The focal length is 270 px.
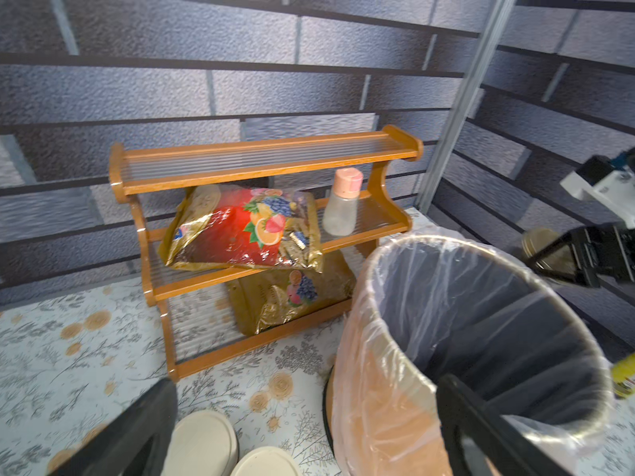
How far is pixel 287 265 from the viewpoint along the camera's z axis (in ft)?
1.324

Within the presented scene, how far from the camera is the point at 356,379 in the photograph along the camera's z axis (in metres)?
0.255

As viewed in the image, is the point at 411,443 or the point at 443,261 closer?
the point at 411,443

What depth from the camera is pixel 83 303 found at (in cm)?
49.4

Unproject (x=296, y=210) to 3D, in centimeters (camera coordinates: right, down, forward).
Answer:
(-3.8, -4.5, 47.2)

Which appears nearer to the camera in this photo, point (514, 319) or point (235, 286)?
point (514, 319)

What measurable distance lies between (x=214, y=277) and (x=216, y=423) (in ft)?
0.570

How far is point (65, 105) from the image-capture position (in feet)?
1.250

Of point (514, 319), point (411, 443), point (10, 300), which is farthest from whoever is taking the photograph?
point (10, 300)

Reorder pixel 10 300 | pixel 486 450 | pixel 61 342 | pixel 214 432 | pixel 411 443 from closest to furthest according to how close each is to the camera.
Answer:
pixel 486 450 → pixel 411 443 → pixel 214 432 → pixel 61 342 → pixel 10 300

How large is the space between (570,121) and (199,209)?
79.3 cm

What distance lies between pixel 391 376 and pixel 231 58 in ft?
1.686

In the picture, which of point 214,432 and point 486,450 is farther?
point 214,432

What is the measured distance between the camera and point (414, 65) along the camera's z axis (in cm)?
66.8

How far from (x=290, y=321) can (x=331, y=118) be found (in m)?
0.444

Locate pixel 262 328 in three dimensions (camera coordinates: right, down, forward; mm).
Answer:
(-103, 157, 494)

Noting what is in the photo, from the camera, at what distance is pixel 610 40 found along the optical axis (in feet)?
1.785

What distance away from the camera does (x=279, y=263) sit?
39.9 cm

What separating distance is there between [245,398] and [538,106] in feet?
2.830

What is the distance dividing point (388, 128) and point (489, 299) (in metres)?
0.355

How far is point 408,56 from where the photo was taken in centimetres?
64.7

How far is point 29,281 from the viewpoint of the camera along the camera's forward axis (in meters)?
0.487

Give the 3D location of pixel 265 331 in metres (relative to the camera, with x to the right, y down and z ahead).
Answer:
(-0.096, 0.161, 0.488)
